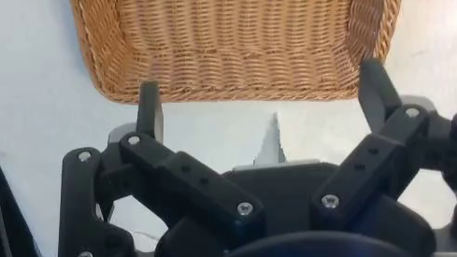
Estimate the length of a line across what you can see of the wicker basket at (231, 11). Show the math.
Physical size ≈ 29.7 cm
Edges: (74, 12), (397, 12)
Apparent size = 397 − 74 = 323 px
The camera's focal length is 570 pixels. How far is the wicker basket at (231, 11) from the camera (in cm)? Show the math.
Depth = focal length × physical size / apparent size = 570 × 29.7 / 323 = 52.4 cm
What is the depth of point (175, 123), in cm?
71.1
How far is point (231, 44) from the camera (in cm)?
61.2
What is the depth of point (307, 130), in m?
0.713
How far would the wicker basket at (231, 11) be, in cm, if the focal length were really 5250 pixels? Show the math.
Depth = focal length × physical size / apparent size = 5250 × 29.7 / 323 = 482.7 cm
